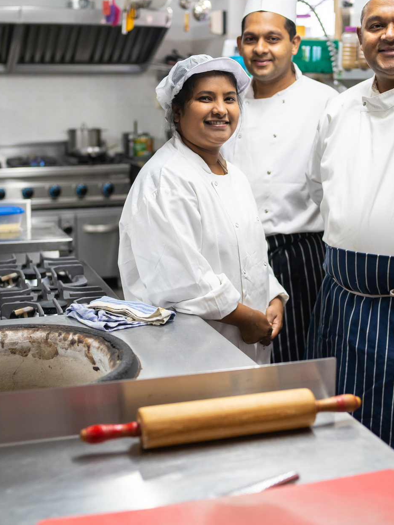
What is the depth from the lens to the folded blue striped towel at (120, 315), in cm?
156.3
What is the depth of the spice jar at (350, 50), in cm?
327.9
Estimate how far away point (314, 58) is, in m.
3.59
